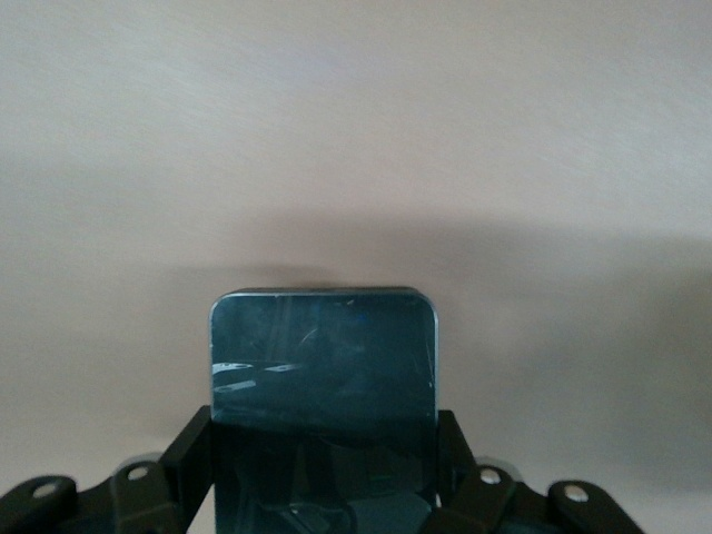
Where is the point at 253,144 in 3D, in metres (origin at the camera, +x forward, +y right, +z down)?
(0.182, -0.045, -0.053)

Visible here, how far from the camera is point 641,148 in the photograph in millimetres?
190

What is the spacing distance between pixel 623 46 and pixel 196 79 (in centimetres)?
18.0

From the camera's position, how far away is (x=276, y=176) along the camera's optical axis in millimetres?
185

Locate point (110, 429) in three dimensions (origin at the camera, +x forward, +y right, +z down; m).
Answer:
(0.207, -0.120, 0.078)

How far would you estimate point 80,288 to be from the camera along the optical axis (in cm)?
19.2

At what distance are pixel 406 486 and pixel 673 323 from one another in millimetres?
161

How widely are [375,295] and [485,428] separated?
0.388 feet

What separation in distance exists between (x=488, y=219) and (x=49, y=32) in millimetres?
196

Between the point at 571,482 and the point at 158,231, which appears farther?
the point at 158,231

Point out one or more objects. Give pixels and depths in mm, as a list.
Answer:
- black phone [323,356]: 143 mm

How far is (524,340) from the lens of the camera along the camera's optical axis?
207 mm

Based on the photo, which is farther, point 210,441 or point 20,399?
point 20,399

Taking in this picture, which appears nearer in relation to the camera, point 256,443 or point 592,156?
point 256,443

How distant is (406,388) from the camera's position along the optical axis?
0.465 feet

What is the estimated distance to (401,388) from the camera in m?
0.142

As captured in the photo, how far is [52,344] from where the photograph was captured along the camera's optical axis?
0.196 meters

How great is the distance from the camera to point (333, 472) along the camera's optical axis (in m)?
0.143
